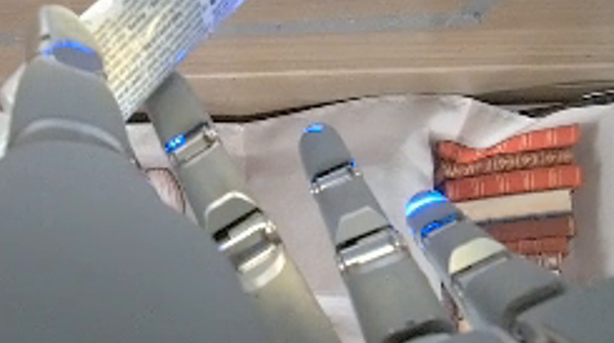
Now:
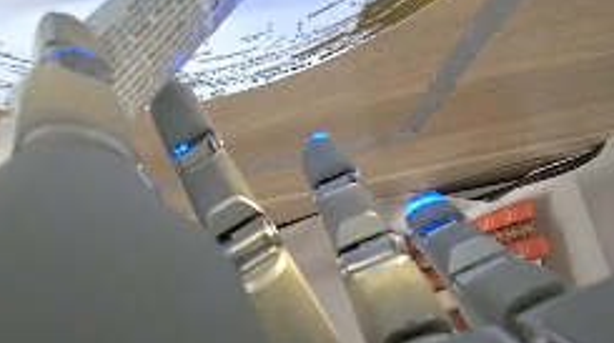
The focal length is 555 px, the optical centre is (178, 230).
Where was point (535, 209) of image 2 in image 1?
[579, 137]
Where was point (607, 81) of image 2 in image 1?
out of view
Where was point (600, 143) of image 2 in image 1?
out of view
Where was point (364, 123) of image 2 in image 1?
out of view
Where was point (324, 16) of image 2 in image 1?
out of view
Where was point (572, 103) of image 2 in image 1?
out of view
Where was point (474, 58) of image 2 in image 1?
out of view
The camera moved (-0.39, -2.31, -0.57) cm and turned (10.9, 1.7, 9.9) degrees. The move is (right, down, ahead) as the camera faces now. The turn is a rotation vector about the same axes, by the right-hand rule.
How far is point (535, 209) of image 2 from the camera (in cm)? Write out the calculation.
Match in image 1: (579, 137)
Lens distortion: small, but non-square pixels can throw off triangulation
Estimated depth: about 57.3 cm
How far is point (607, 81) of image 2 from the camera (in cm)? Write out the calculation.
Match in image 1: out of view, so can't triangulate
Estimated depth: about 36.5 cm
